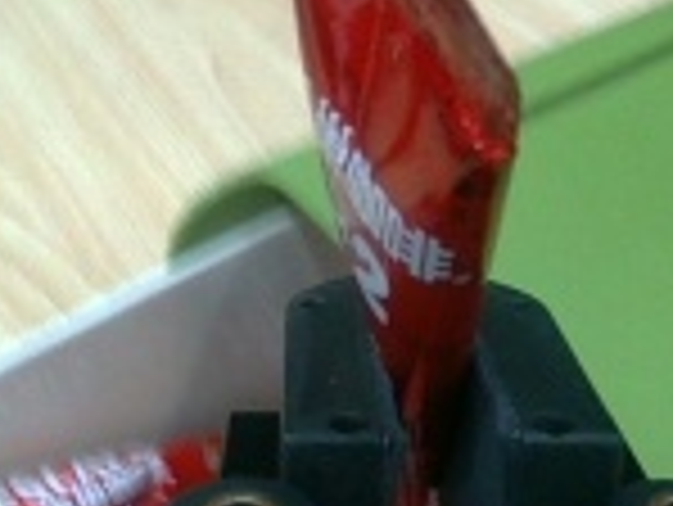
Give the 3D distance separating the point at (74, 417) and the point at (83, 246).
Roughly 0.160 metres.

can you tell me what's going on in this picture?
a dark gripper is holding a shiny red packet with white lettering, above a light wood-grain surface with a green mat, and there's a white-walled container with another red and white packet at the lower left.

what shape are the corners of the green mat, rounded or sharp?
the one corner of the mat that's visible is rounded.

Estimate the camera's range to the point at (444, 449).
Roughly 0.093 metres.

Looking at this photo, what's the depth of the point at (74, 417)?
Roughly 0.165 metres.

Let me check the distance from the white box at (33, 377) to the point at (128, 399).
Roughly 0.023 metres.

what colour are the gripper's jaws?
they're a dark, nearly black colour.

